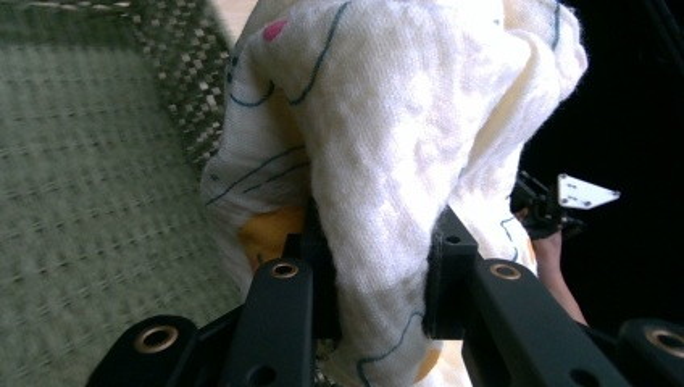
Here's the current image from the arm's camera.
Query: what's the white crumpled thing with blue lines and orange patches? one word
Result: Cloth
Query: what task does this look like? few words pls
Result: Picking up or moving a cloth
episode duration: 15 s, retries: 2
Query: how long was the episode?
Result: The episode lasted 15 s.
Query: Tell me which of the cloth seen at column 387, row 162 and pixel column 45, row 26 is more distant from the lens.
Result: Of the cloth seen at column 387, row 162 and pixel column 45, row 26, the one with the larger depth is pixel column 45, row 26.
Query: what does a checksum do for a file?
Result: It lets you check whether the file's data has been changed or corrupted.
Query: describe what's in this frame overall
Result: A black two-jaw gripper is holding a bunched-up white cloth printed with dark blue lines and patches of orange and pink. On the left is a green woven surface with a raised, checkered-looking edge. The right side is mostly black, with part of an arm and a white plate on a dark mechanism visible.
